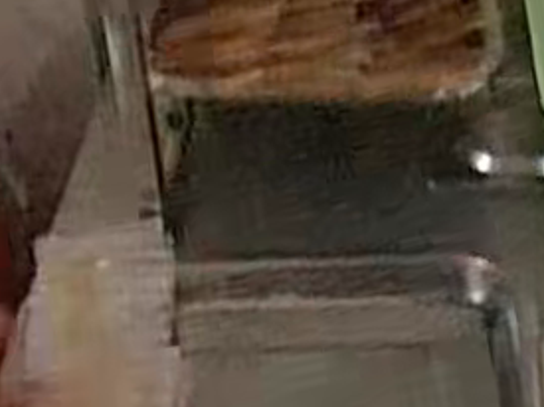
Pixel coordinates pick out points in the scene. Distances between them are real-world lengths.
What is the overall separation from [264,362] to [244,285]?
4.3cm

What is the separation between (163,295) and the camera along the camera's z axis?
2.136 feet

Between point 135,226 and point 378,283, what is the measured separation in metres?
0.134

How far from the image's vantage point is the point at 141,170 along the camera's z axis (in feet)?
2.211

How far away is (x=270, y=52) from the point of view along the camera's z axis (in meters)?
0.670

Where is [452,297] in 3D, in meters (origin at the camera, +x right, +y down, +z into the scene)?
(0.091, 0.047, 0.632)

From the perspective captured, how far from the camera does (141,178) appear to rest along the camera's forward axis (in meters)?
0.675

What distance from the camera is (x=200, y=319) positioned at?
648 millimetres

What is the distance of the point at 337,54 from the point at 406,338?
0.525ft

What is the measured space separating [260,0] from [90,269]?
7.37 inches

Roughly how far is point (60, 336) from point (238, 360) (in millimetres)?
88

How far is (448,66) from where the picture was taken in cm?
65.9

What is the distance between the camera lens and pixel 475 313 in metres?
0.632

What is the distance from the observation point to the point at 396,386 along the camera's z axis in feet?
2.018

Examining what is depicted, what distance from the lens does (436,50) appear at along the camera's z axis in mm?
667

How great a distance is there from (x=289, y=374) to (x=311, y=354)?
0.015 m

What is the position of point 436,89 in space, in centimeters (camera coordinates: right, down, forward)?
(8.6, -5.9, 65.0)

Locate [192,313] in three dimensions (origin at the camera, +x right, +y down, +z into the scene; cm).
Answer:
(-4.0, 5.6, 65.0)
